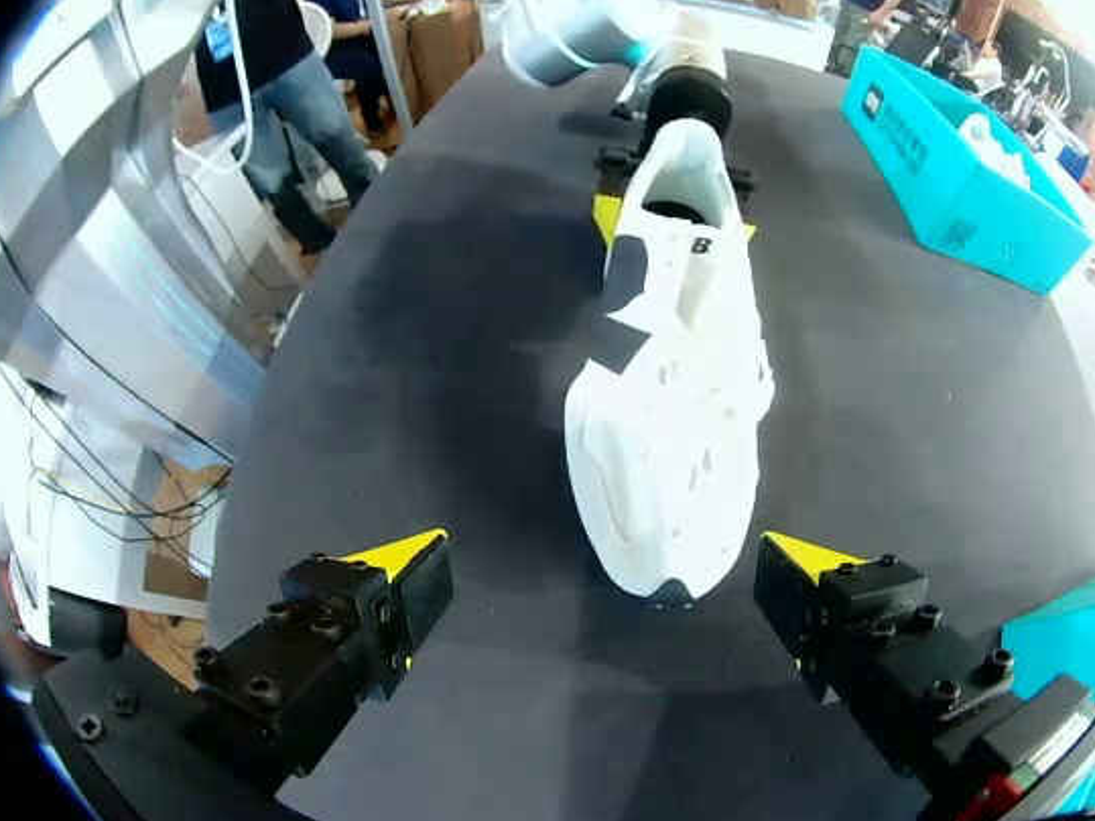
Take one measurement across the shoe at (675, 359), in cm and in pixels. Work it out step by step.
Real size ≈ 9.7 cm
Opposite edges: (594, 345), (770, 376)
Size in pixels = √((770 - 594)² + (376 - 345)²) = 179 px
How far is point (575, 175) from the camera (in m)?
0.403
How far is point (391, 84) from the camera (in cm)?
113.0
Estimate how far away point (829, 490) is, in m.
0.258
